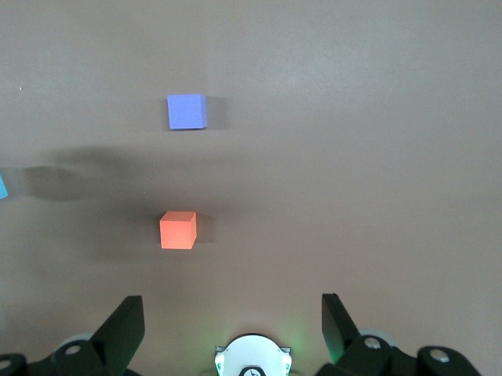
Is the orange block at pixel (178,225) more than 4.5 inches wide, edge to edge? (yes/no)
No.
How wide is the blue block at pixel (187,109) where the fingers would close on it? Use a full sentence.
In reality, the blue block at pixel (187,109) is 2.7 inches wide.
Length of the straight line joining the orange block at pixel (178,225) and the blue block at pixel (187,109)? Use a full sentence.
The direct distance between the orange block at pixel (178,225) and the blue block at pixel (187,109) works out to 8.8 inches.
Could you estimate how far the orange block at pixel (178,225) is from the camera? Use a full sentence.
Along the camera's viewing axis, the orange block at pixel (178,225) is 23.6 inches out.
